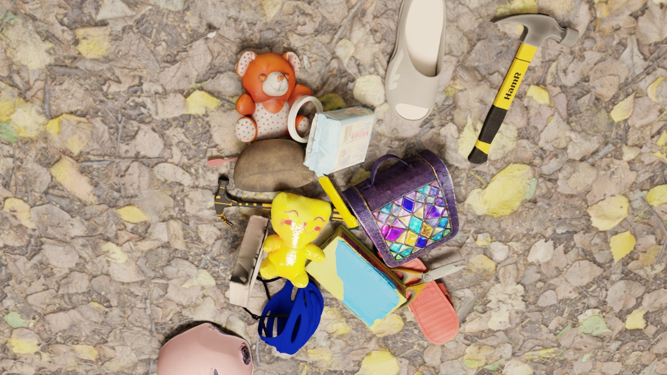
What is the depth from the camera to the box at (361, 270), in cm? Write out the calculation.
Opposite edges: (321, 245), (393, 310)
Physical size across the line of sight ≈ 22.5 cm
Size in the image = √((393 − 321)² + (310 − 245)²) = 97 px
Focal length ≈ 480 px
Distance = focal length × physical size / size in the image = 480 × 22.5 / 97 = 111.3 cm
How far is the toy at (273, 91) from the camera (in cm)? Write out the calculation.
Opposite edges: (272, 52), (272, 138)
Physical size across the line of sight ≈ 16.7 cm
Size in the image = 138 − 52 = 86 px
Distance = focal length × physical size / size in the image = 480 × 16.7 / 86 = 93.2 cm
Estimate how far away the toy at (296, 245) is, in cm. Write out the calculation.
Opposite edges: (315, 199), (297, 287)
Physical size across the line of sight ≈ 19.4 cm
Size in the image = √((315 − 297)² + (287 − 199)²) = 90 px
Distance = focal length × physical size / size in the image = 480 × 19.4 / 90 = 103.5 cm
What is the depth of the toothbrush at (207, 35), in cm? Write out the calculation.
Opposite edges: (184, 47), (215, 28)
Physical size across the line of sight ≈ 6.4 cm
Size in the image = √((215 − 184)² + (47 − 28)²) = 36 px
Distance = focal length × physical size / size in the image = 480 × 6.4 / 36 = 85.3 cm
